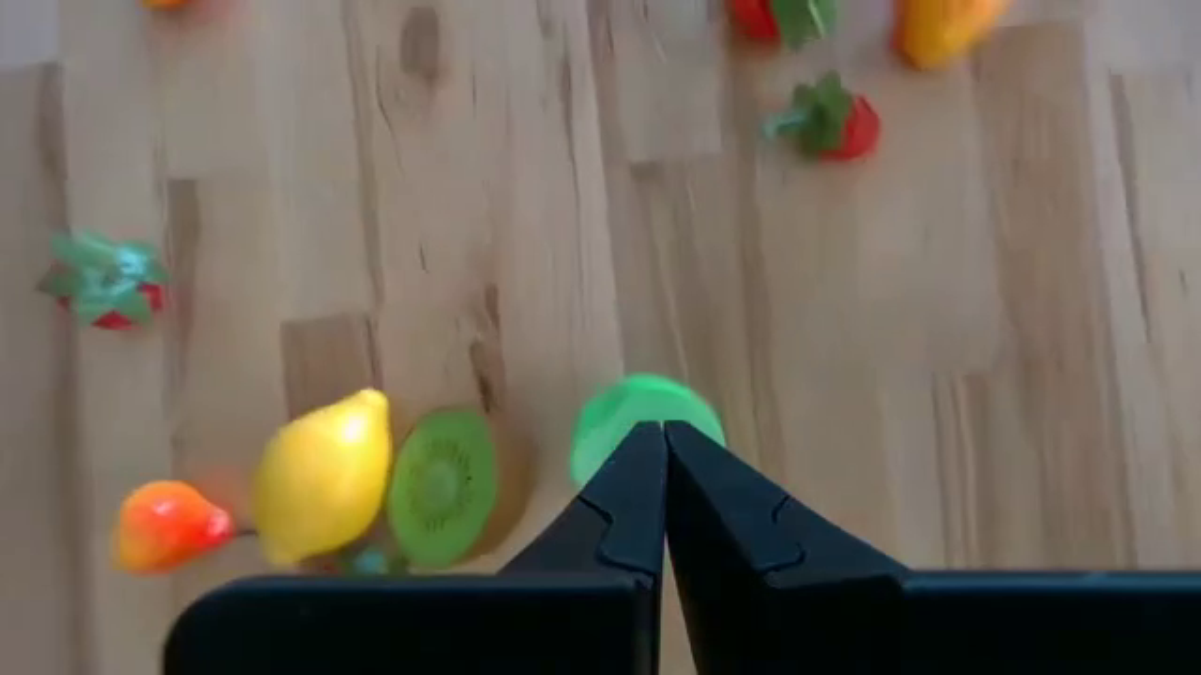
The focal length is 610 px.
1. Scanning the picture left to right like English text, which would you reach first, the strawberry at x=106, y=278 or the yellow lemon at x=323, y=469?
the strawberry
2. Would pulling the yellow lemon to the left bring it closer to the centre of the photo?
no
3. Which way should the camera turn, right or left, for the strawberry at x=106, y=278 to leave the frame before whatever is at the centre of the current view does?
right
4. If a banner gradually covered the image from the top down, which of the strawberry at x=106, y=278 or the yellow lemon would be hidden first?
the strawberry
